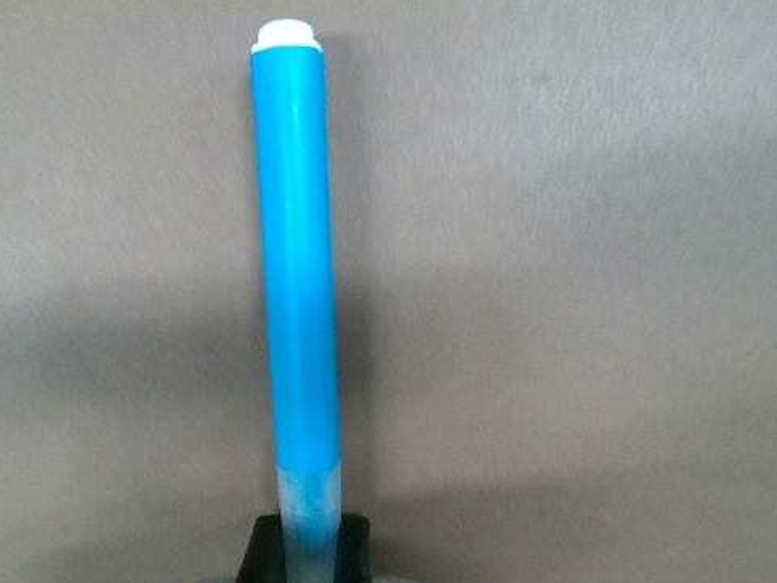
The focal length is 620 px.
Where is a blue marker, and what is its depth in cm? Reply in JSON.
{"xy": [287, 58], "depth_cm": 11.5}
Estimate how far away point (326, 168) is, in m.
0.124
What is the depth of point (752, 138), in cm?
13.6
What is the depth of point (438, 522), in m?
0.158
